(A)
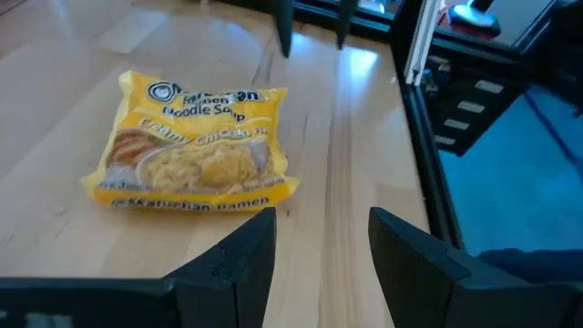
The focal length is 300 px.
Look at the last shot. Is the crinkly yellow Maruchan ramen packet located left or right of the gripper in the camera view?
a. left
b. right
a
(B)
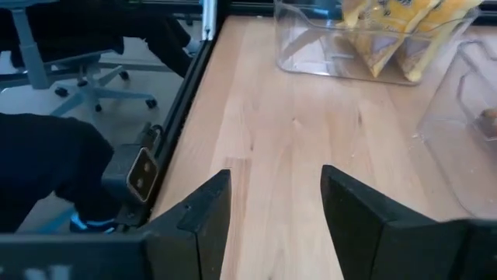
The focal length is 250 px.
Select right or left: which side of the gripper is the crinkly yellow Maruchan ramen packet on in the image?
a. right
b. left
a
